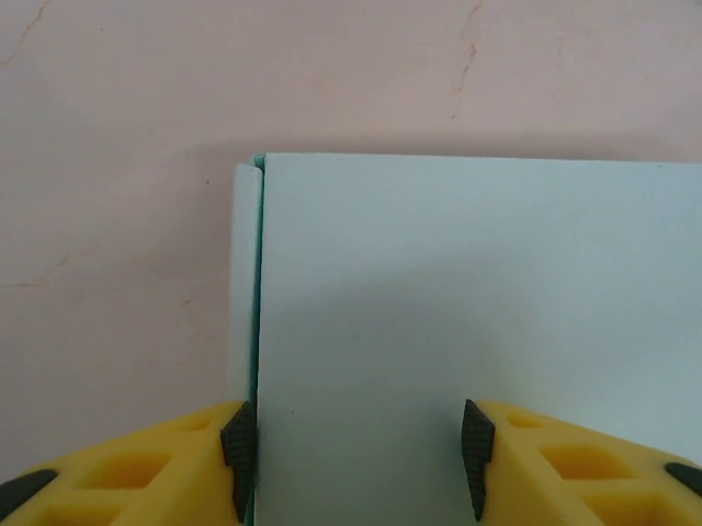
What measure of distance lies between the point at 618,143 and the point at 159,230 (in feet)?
0.578

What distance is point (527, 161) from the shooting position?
0.118 m

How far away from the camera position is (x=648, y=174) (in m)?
0.119

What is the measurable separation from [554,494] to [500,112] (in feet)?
0.478

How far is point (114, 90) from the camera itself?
0.503 feet

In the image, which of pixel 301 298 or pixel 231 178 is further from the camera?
pixel 231 178

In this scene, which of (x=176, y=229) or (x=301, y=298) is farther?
(x=176, y=229)

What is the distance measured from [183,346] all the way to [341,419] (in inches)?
2.57

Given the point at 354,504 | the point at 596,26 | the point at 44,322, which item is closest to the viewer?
the point at 354,504

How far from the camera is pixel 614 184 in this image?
0.118 metres

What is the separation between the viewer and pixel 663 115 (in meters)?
0.174

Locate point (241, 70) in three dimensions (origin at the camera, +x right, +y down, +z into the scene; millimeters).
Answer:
(-41, -71, 160)

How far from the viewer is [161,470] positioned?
0.063m

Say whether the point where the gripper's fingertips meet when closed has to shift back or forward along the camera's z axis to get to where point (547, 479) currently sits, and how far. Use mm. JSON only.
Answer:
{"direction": "back", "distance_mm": 34}

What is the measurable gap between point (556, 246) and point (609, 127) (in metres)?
0.091

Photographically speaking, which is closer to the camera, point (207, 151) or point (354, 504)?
point (354, 504)

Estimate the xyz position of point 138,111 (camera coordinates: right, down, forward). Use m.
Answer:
(-0.076, -0.054, 0.153)

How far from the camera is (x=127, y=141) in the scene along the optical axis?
0.150m

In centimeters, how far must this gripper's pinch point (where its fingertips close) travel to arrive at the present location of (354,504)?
1.9

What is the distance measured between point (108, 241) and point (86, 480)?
99 mm

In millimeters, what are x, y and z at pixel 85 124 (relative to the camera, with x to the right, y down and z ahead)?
(-93, -48, 150)

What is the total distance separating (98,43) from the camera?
0.156 metres

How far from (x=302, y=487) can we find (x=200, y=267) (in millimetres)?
79

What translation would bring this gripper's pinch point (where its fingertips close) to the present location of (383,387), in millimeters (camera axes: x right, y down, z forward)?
(6, -6, 7)

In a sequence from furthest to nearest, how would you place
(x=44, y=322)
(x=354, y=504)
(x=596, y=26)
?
(x=596, y=26) > (x=44, y=322) > (x=354, y=504)

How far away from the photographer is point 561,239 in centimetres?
11.3

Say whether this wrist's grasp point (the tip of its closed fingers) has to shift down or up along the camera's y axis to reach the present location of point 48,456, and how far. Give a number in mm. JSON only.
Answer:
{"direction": "down", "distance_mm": 23}
